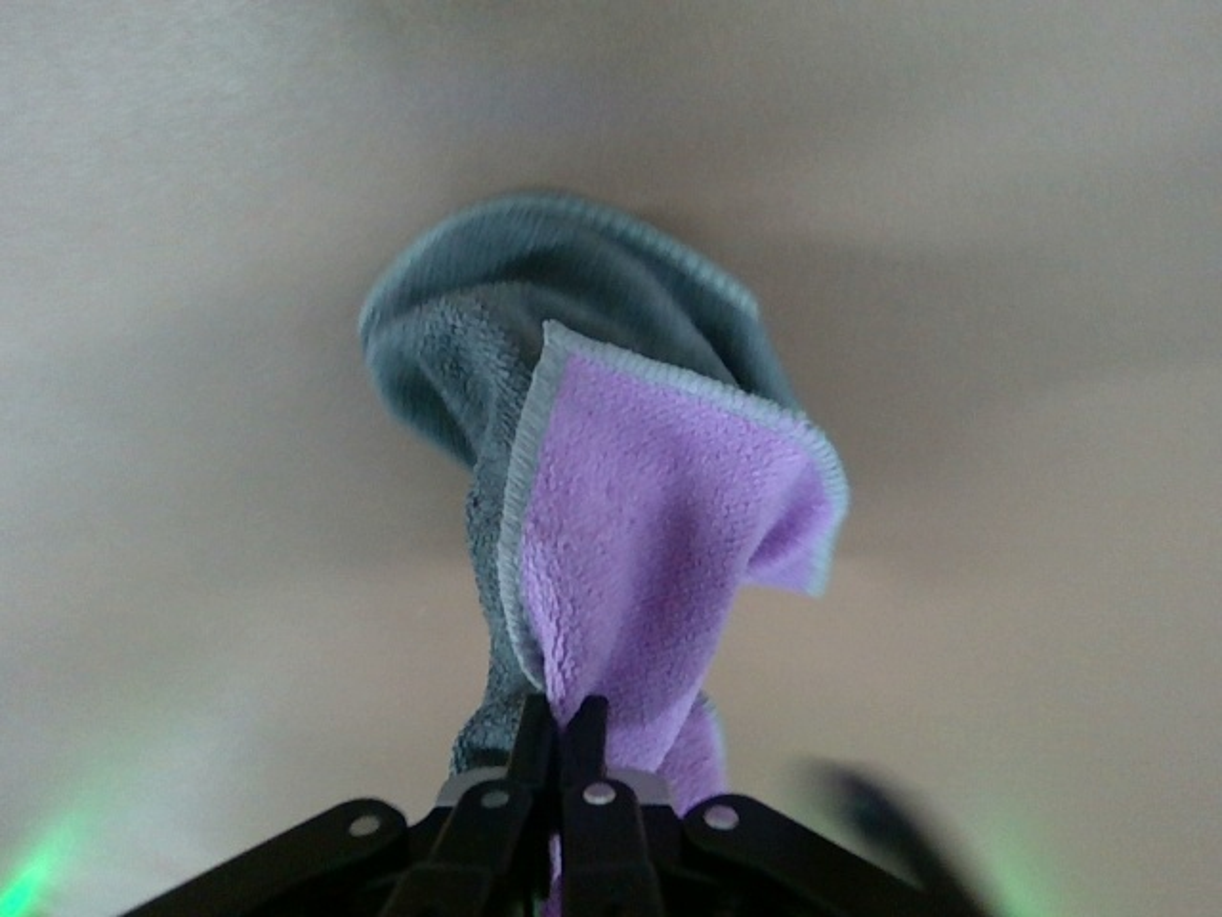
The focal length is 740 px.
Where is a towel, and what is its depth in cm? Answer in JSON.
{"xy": [558, 342], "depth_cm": 16.4}
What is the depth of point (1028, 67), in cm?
17.2
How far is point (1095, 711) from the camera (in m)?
0.316
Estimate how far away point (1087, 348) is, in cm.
21.4
